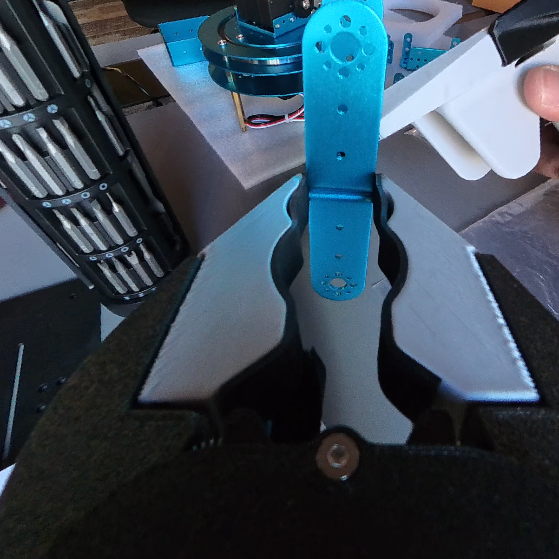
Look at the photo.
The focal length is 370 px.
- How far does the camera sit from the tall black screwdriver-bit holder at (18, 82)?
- 12.6 centimeters.
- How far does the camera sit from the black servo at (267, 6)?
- 23.6 centimeters.
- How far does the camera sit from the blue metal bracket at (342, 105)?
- 11.1 centimeters.
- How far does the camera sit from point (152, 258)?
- 20.9 centimeters.
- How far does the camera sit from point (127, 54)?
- 43.2 centimeters.
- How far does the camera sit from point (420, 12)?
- 42.2 centimeters.
